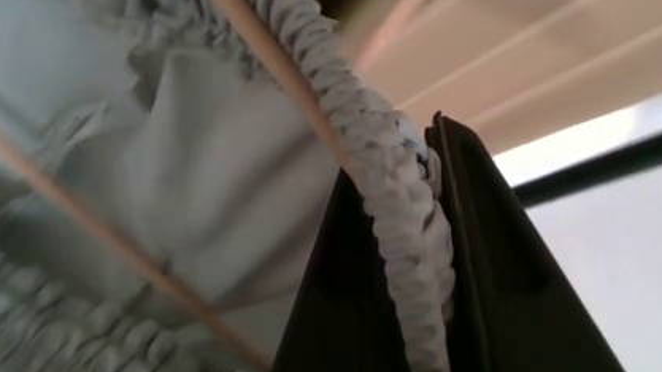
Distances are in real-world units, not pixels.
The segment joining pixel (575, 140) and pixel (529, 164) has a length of 4.5 inches.
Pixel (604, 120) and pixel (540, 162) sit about 6.3 inches from each other.
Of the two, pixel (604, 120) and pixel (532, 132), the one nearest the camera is pixel (604, 120).
